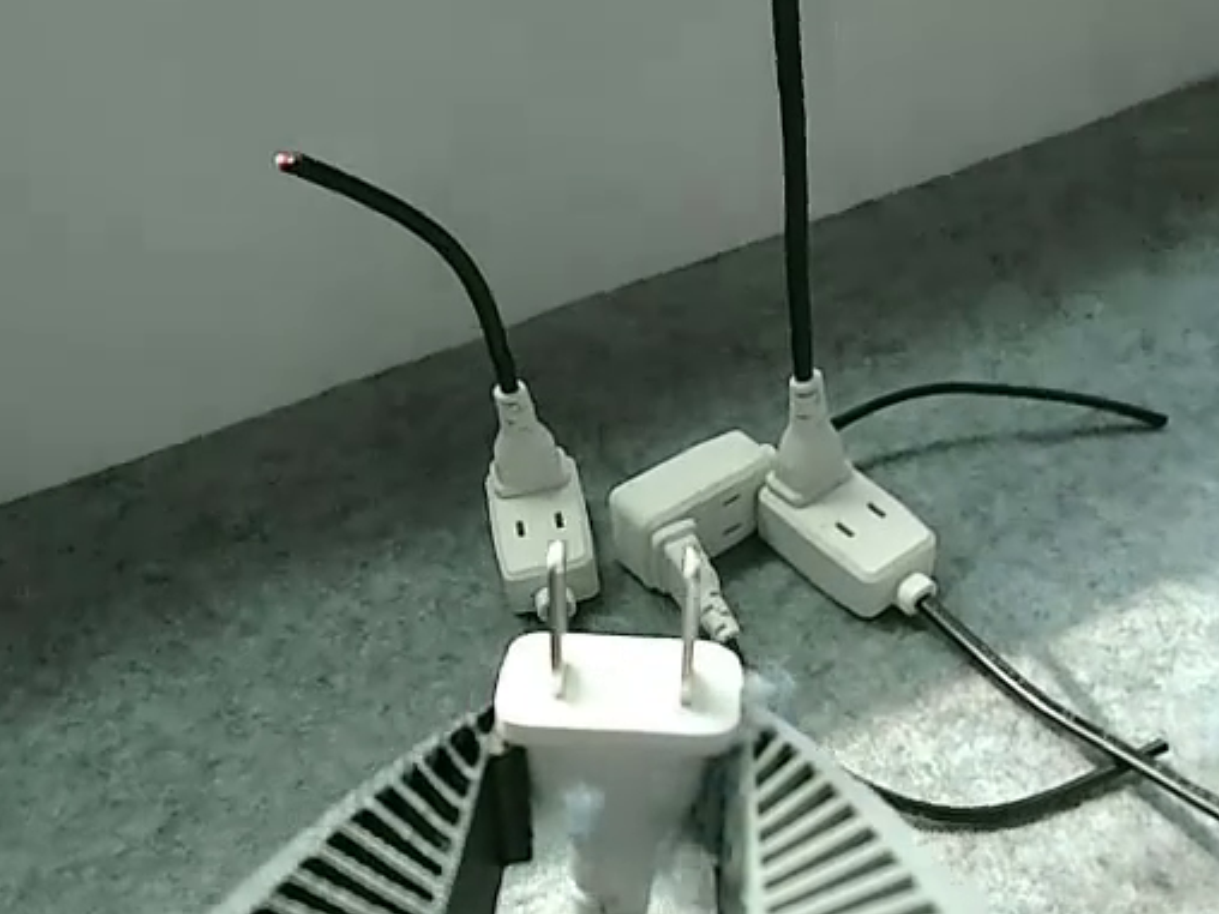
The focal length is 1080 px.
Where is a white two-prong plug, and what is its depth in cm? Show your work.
Position in the image: (617, 716)
Edges: (541, 794), (739, 707)
Size in the image = √((739 − 541)² + (794 − 707)²) = 216 px
True size ≈ 2.4 cm
Distance from the camera = focal length × true size / size in the image = 1080 × 2.4 / 216 = 12.0 cm
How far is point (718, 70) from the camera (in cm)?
40.6
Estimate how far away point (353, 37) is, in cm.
35.3
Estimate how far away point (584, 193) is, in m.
0.415
